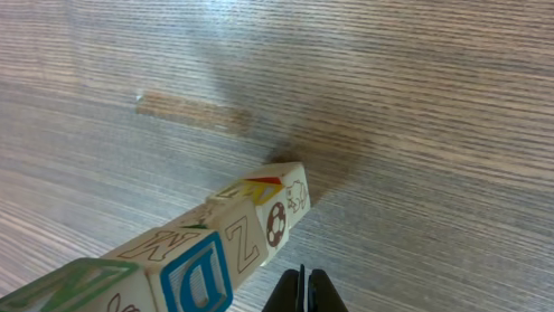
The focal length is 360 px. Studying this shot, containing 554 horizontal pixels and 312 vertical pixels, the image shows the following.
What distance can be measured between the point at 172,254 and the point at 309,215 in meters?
0.114

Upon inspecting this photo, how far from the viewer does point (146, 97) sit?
0.253m

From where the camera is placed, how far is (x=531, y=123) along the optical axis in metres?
0.153

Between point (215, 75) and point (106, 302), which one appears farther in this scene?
point (215, 75)

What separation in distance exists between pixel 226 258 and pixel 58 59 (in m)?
0.235

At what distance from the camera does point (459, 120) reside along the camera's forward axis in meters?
0.167

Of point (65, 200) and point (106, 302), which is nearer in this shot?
point (106, 302)

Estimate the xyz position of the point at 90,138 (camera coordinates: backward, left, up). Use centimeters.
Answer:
(-29.0, 14.3, 1.4)

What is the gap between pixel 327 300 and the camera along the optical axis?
0.074 metres

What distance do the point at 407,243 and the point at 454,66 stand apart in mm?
96

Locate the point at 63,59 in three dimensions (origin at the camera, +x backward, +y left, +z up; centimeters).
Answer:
(-28.2, 15.9, 7.2)

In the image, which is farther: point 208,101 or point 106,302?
point 208,101

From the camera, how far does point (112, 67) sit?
26.1 cm

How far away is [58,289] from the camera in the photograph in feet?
0.322

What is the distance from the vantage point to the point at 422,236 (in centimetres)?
18.9

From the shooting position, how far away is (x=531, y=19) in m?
0.144

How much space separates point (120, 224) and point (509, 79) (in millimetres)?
286

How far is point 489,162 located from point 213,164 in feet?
0.530

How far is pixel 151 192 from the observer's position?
274 mm

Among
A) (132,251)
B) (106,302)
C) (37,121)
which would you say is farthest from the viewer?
(37,121)

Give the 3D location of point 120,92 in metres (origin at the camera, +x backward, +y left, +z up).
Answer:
(-0.263, 0.109, 0.045)

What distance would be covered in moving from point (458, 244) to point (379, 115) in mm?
78

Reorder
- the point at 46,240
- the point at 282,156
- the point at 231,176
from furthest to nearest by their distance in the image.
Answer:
the point at 46,240 → the point at 231,176 → the point at 282,156
